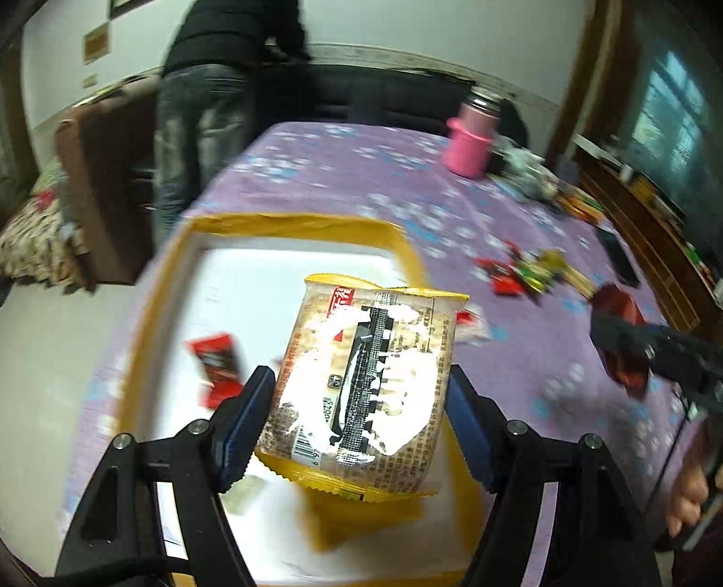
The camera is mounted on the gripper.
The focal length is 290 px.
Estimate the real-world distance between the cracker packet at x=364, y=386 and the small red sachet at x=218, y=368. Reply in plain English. The vector from the cracker packet at x=364, y=386 to the small red sachet at x=218, y=368 has a length of 0.132 meters.
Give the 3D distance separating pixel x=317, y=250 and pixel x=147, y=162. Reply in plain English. Taking depth into account, pixel x=317, y=250 and pixel x=147, y=162 are 1.183 meters apart.
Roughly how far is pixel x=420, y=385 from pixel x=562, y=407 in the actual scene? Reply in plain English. Pixel x=562, y=407 lies at a distance from pixel x=420, y=385 of about 0.222 meters.
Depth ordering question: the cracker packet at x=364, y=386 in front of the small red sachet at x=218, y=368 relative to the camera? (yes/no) Yes
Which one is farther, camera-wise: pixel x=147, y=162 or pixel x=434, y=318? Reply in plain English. For pixel x=147, y=162 versus pixel x=434, y=318, the deeper object is pixel x=147, y=162.
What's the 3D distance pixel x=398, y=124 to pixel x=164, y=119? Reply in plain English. The distance of pixel x=398, y=124 from pixel x=164, y=119 is about 1.083 meters.
